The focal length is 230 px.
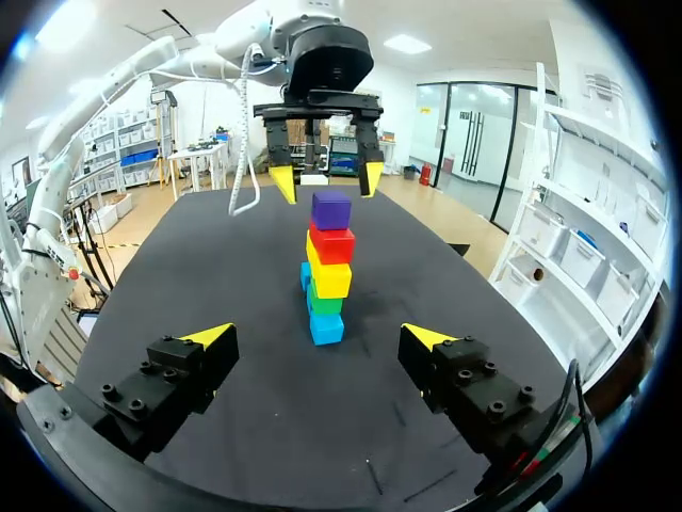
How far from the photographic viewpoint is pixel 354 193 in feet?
2.324

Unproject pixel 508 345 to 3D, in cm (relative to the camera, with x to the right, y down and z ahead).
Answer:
(26.4, 13.9, 22.3)

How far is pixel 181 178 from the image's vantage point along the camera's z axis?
11.548ft

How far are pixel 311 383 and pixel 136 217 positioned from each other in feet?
10.475

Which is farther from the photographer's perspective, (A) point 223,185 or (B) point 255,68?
(A) point 223,185

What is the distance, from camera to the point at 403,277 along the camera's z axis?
35.4 cm

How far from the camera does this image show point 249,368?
200 mm

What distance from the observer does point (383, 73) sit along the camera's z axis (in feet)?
11.740

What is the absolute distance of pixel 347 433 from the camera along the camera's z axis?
149 mm

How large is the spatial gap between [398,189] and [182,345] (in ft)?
13.214

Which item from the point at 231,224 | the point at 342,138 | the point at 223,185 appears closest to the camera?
the point at 231,224

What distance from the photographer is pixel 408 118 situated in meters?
4.259

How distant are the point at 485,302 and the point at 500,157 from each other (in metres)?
3.671

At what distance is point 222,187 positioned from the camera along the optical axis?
274.0 cm

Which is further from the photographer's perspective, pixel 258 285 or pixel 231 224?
pixel 231 224

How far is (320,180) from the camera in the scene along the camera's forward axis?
98.49 inches

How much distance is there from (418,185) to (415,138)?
50.86 inches

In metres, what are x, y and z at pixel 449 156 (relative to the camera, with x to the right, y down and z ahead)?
(2.409, -1.817, 3.692)

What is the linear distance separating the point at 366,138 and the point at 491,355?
311mm

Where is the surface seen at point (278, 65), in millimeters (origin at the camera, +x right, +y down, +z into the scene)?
(-57, -220, 200)

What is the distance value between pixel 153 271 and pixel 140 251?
0.100 m

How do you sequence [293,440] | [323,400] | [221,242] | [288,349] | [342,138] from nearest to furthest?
[293,440], [323,400], [288,349], [221,242], [342,138]

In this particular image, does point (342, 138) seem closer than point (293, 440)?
No
